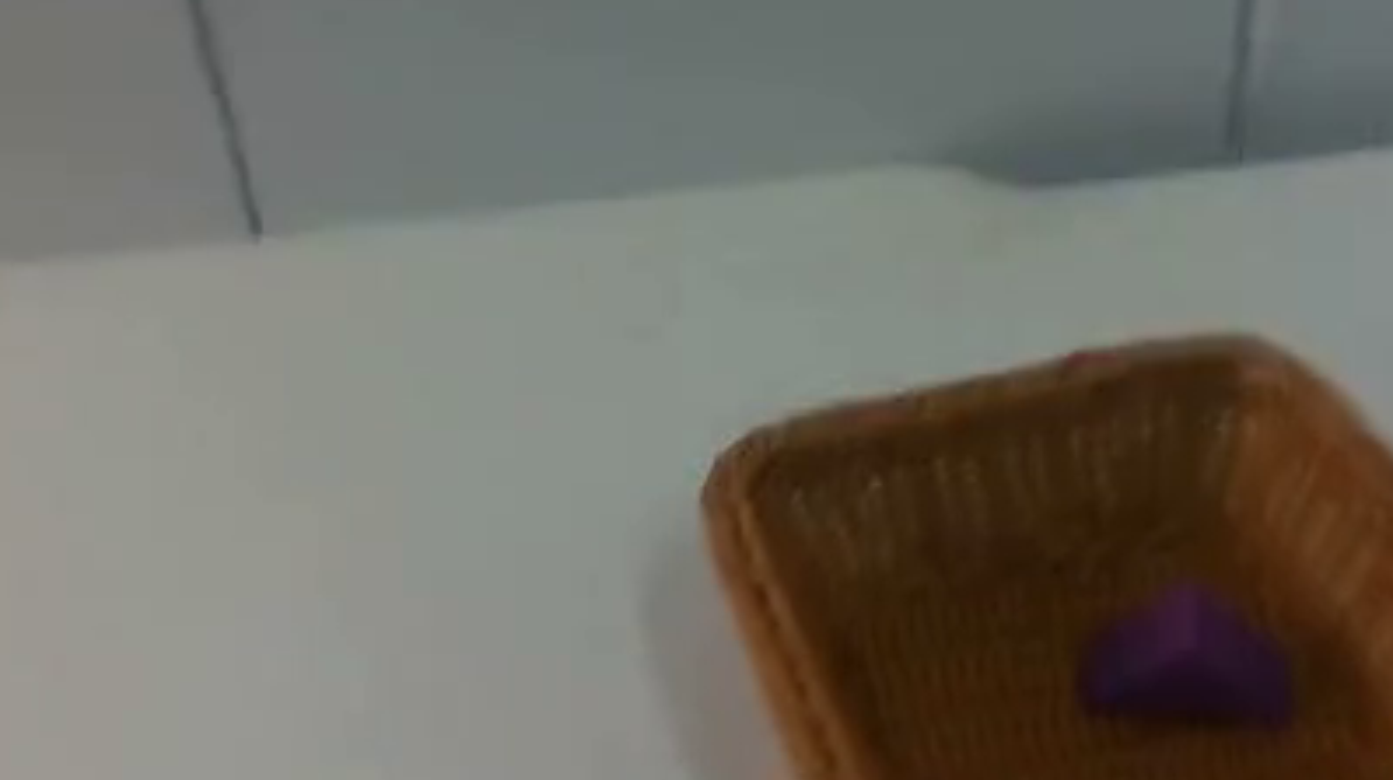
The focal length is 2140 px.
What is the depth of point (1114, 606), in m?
0.663
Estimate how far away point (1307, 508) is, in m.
0.652
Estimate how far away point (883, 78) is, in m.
0.869
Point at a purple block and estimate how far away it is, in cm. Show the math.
Pixel: (1184, 659)
Edge pixels: (1087, 647), (1286, 659)
Size in pixels = sqrt((1286 - 1087)^2 + (659 - 647)^2) = 199 px
Physical size: about 5.7 cm
Distance = focal length * physical size / size in pixels = 2140 * 5.7 / 199 = 61.3 cm
